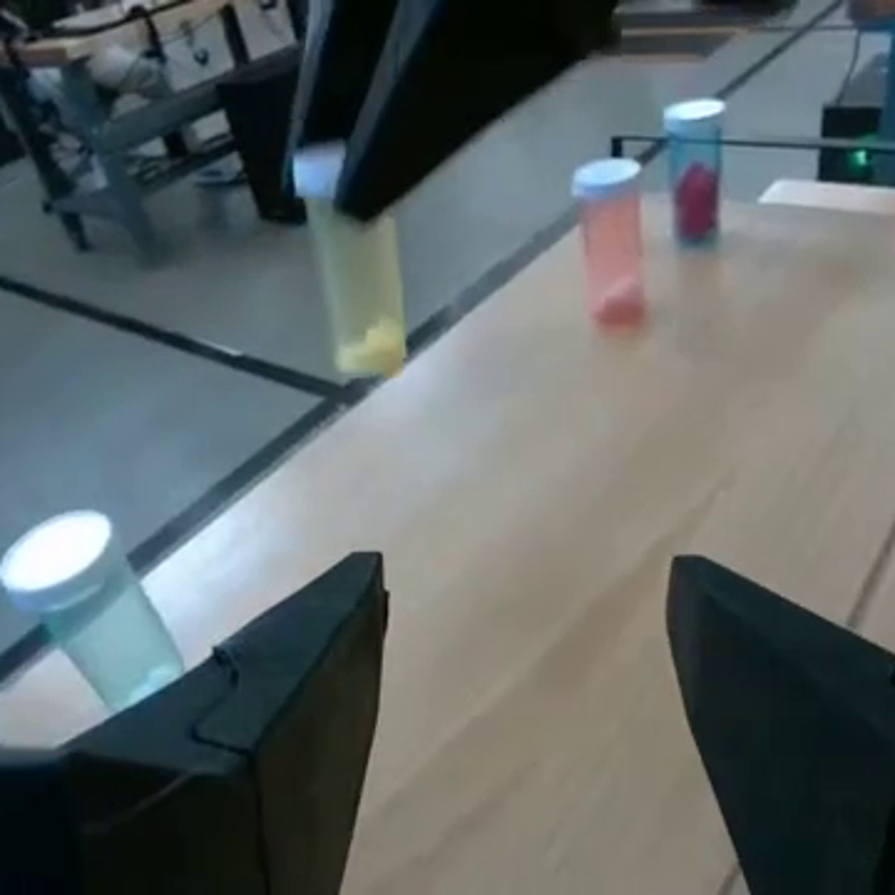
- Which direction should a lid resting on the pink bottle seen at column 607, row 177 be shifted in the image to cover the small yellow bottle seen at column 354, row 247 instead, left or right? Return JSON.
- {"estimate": "left"}
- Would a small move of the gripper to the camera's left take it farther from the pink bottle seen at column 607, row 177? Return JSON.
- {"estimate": "yes"}
